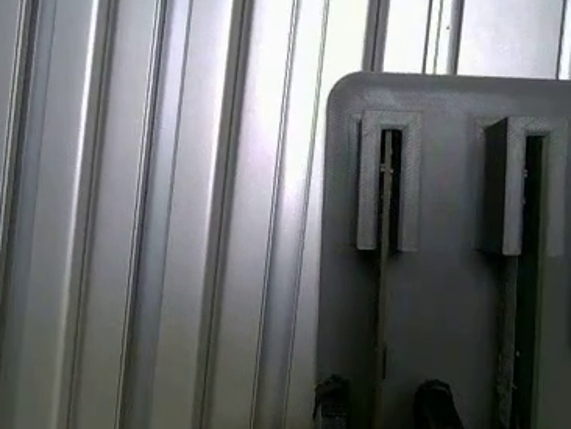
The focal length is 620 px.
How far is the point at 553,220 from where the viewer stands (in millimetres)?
149

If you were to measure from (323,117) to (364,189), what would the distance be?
3.9 cm

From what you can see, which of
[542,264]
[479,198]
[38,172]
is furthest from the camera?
[38,172]

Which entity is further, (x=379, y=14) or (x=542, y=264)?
(x=379, y=14)

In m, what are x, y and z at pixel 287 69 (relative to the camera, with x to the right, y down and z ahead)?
(0.001, -0.044, 0.187)

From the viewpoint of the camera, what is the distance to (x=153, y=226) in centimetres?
19.1

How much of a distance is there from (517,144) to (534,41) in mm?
47

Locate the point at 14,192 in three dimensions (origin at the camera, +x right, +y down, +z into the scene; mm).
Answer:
(-82, -7, 194)

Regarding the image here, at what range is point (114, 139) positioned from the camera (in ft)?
0.62

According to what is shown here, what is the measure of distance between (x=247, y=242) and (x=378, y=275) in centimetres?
4.8

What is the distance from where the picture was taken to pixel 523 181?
15.2 cm

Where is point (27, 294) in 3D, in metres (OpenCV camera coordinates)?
(-0.078, 0.024, 0.193)

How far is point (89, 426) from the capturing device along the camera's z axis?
0.621ft

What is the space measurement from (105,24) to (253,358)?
4.36 inches

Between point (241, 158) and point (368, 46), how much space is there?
51 millimetres

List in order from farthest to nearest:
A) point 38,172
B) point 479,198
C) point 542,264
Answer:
point 38,172 > point 479,198 > point 542,264

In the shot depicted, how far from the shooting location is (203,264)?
0.19 m

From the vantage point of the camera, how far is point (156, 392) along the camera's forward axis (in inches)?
7.38

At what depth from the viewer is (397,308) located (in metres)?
0.17

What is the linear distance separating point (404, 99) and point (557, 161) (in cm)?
4.7

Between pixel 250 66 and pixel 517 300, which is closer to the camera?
pixel 517 300

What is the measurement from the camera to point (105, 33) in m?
0.19
